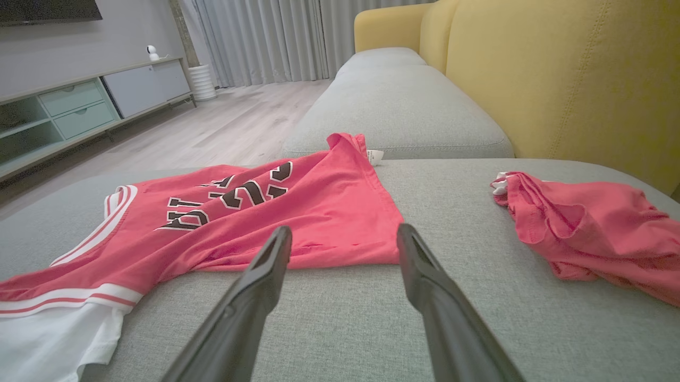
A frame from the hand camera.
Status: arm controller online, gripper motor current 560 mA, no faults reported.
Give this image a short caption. Red clothes on a sofa in a living room
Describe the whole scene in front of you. My open gripper is over a gray-green upholstered seat with a red jersey spread out on it and a crumpled red garment to the right. Behind them the sofa continues with a yellow backrest. In the background there is a wooden floor, a low cabinet along the left wall and gray curtains.
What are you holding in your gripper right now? Nothing, the gripper is empty
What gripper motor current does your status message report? 560 mA
The point at (135, 22) is how far from the camera? Give it in centimeters. Leave out the unit. 236.6
